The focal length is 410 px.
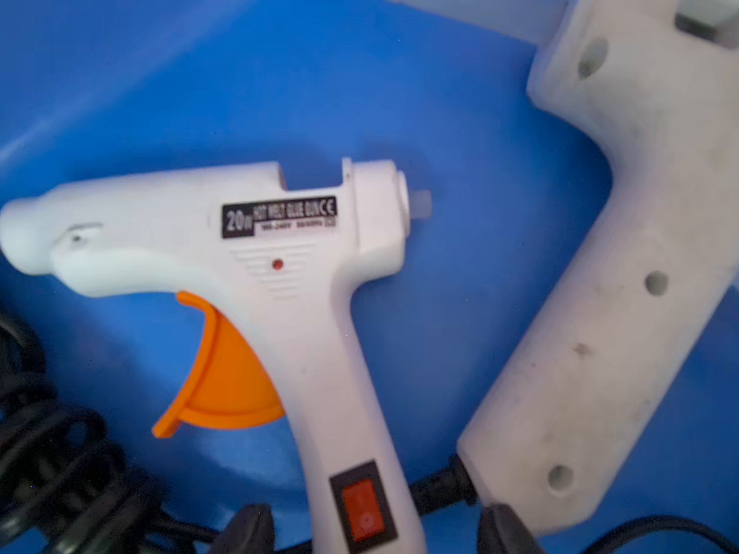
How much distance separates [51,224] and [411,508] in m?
0.109

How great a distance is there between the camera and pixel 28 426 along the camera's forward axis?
98mm

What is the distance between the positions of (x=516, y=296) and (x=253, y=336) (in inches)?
3.12

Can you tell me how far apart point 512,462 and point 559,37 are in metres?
0.101

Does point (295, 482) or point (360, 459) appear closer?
point (360, 459)

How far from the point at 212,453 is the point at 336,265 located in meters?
0.065

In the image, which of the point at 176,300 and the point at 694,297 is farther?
the point at 176,300

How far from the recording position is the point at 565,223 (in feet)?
0.422

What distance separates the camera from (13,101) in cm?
12.5

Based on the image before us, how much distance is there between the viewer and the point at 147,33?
0.432ft

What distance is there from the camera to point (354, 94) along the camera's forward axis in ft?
0.432

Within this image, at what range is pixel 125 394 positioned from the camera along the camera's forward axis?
0.399 feet

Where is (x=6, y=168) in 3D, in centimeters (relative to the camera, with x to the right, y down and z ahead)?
(-10.9, -3.0, 12.7)

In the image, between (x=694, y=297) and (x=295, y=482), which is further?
(x=295, y=482)

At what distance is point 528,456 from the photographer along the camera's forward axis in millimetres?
91

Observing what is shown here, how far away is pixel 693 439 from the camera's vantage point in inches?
4.79

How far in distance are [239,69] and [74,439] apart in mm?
112

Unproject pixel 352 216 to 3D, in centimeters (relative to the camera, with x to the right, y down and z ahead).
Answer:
(-0.4, -1.4, 10.6)

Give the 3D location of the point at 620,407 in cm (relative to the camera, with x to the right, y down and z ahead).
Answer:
(5.9, 2.9, 9.2)

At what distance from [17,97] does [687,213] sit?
0.186 meters

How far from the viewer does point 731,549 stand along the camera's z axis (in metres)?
0.107
